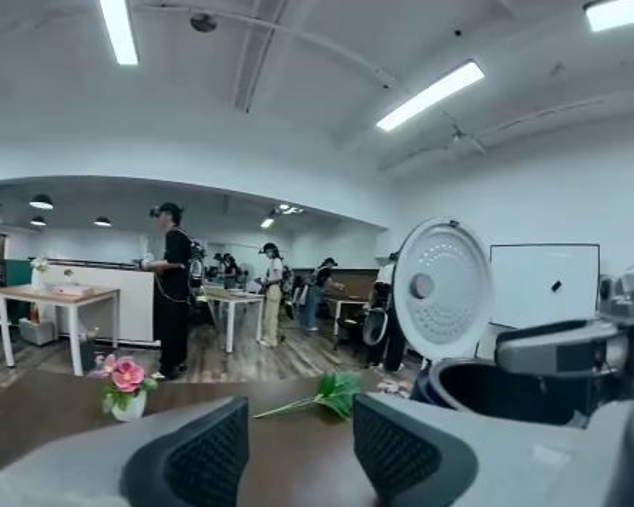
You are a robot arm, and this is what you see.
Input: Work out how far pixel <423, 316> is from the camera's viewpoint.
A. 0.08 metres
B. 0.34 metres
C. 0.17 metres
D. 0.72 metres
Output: B. 0.34 metres
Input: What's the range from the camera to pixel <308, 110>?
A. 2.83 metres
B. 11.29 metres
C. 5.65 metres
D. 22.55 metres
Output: A. 2.83 metres
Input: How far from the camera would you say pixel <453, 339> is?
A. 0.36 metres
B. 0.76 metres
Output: A. 0.36 metres
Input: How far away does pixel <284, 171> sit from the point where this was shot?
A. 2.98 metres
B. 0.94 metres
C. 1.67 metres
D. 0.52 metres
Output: A. 2.98 metres
